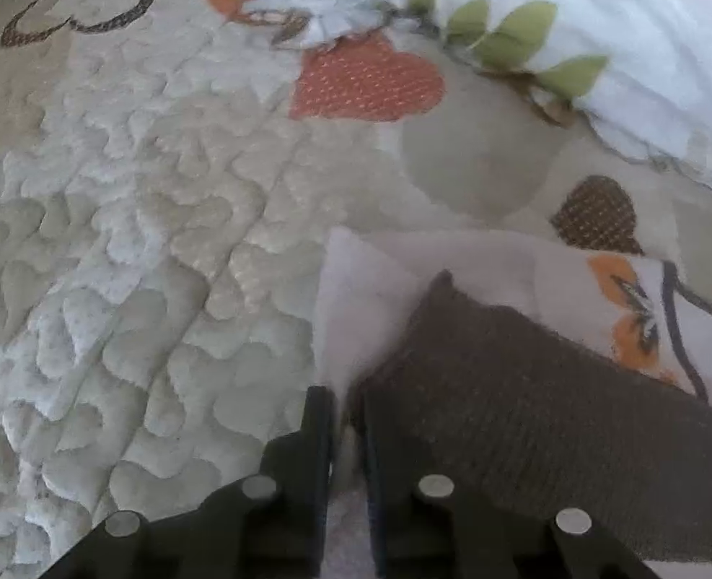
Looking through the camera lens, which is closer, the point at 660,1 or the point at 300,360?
the point at 300,360

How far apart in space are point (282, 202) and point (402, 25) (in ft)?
0.537

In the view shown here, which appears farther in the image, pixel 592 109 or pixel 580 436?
pixel 592 109

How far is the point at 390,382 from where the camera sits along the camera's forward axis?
0.454 ft

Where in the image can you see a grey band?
(603, 448)

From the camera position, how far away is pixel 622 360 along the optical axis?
18.0 cm

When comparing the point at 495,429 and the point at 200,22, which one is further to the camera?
the point at 200,22

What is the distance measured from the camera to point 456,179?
0.686ft

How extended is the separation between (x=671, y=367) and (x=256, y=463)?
0.663 feet

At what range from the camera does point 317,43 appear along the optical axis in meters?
0.222

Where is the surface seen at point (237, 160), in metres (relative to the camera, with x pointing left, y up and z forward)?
(0.052, 0.056, 0.183)

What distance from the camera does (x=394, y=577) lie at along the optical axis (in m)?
0.061

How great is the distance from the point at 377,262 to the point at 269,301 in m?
0.043

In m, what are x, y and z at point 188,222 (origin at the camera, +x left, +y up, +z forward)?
(0.066, 0.026, 0.164)

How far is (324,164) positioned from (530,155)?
11.9 centimetres

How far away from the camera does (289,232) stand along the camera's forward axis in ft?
0.577

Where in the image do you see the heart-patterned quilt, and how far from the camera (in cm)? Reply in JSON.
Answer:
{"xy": [77, 260], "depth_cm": 14.4}

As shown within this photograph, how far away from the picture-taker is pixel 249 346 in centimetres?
15.3

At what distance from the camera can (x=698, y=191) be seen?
0.256 meters
